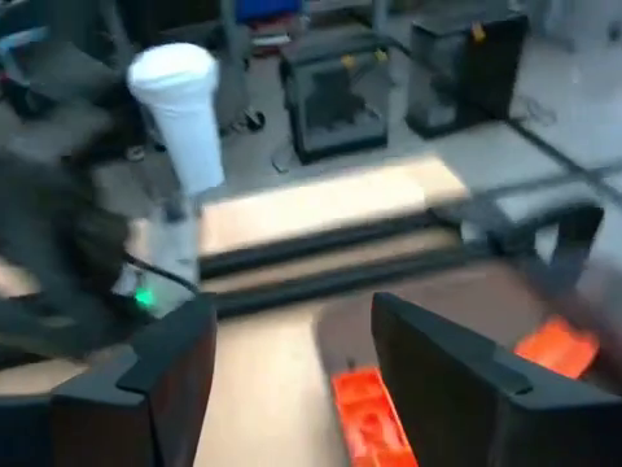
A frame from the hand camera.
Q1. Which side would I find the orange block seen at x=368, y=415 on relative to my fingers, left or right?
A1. For the orange block seen at x=368, y=415, it's right.

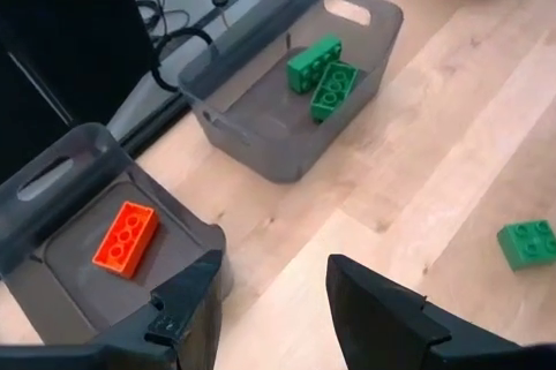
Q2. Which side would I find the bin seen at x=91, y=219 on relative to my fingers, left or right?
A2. For the bin seen at x=91, y=219, it's left.

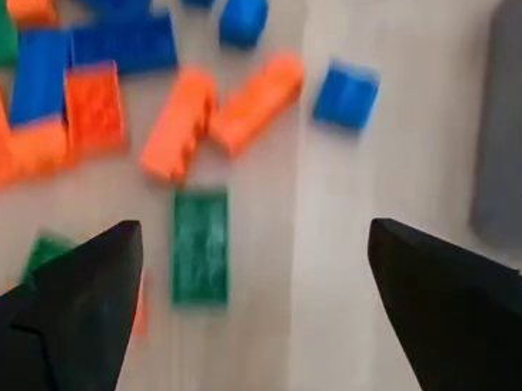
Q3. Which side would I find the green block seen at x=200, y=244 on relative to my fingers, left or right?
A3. For the green block seen at x=200, y=244, it's left.

